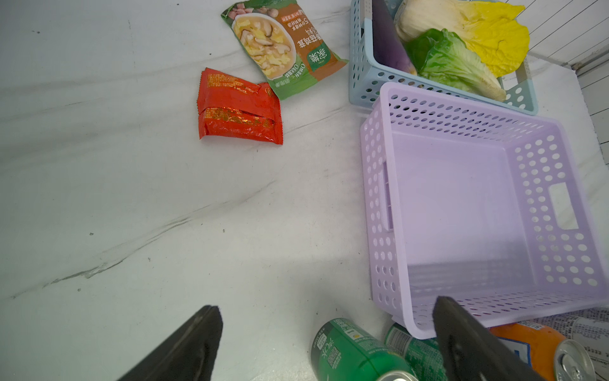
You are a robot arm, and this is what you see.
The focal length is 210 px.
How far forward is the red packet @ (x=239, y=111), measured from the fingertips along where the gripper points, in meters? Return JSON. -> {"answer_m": 0.201}
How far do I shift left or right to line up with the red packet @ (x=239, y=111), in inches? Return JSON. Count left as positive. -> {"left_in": 3.3}
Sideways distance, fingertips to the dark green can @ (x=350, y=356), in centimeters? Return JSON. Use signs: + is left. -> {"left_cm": -3.1}
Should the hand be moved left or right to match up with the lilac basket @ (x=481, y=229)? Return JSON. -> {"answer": "right"}
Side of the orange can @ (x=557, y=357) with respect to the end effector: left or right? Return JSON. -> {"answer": "right"}
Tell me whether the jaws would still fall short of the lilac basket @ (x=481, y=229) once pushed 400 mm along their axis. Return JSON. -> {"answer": false}
